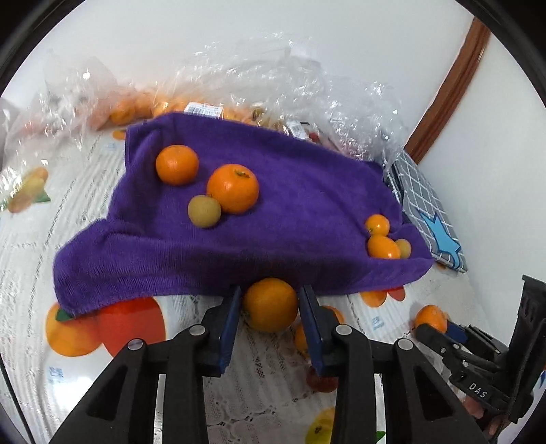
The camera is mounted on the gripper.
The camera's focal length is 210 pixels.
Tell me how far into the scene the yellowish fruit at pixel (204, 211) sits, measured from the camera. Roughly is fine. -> approx. 14cm
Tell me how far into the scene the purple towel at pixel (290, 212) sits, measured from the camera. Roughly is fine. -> approx. 21cm
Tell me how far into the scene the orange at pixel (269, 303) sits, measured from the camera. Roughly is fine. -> approx. 11cm
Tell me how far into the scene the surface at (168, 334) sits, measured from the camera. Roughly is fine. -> approx. 10cm
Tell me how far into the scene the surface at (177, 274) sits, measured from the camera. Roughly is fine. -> approx. 11cm
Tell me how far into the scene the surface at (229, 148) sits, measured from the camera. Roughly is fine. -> approx. 24cm
